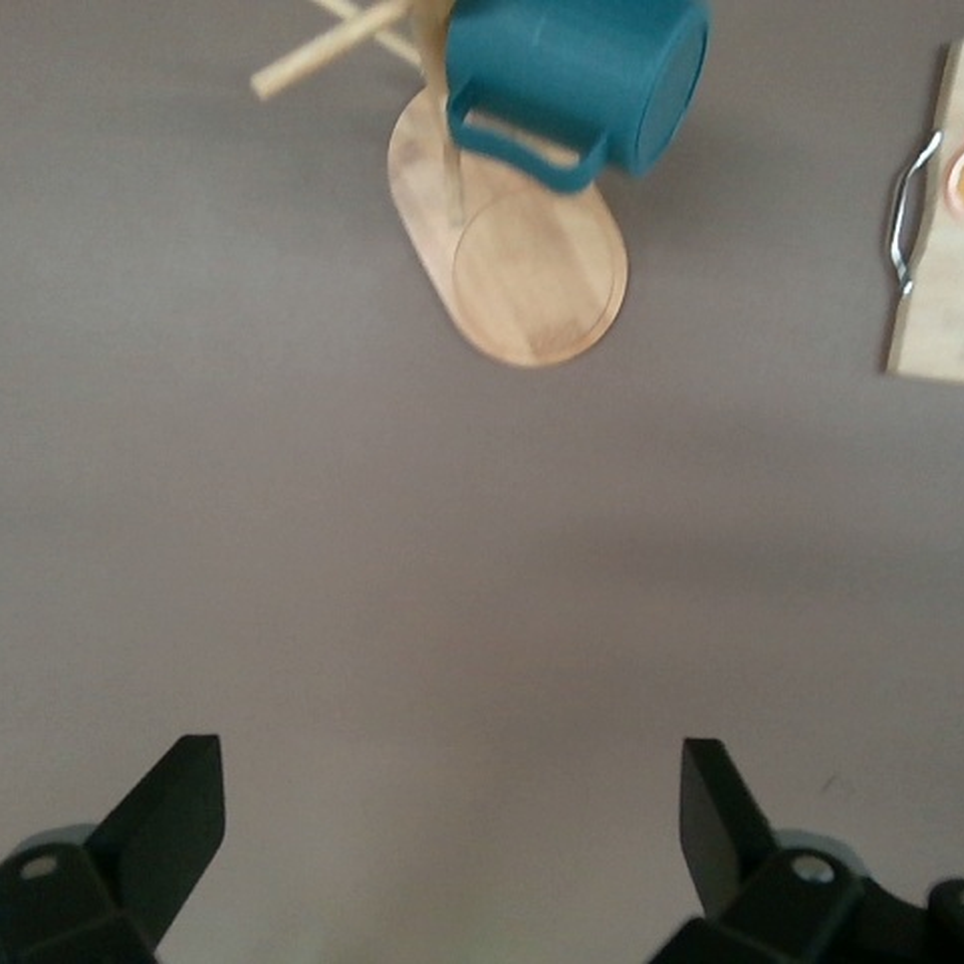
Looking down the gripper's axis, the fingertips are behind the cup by 18.3 cm.
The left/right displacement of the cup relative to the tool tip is 5.0 cm right.
